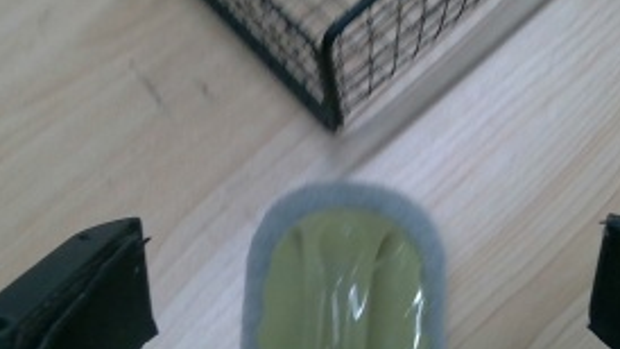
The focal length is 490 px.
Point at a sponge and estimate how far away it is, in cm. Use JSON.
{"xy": [342, 345], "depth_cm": 18.2}
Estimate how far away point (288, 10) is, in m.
0.242
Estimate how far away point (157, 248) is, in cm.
22.4
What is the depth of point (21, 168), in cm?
24.0
